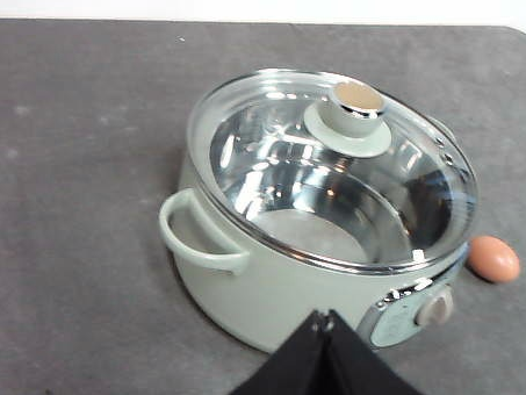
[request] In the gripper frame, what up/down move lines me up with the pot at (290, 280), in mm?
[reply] Shift 87 millimeters down.
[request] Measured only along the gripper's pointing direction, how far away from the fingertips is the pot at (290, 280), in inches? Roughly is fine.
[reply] Around 8 inches forward.
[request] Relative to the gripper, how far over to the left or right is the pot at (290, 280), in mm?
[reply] About 21 millimeters left.
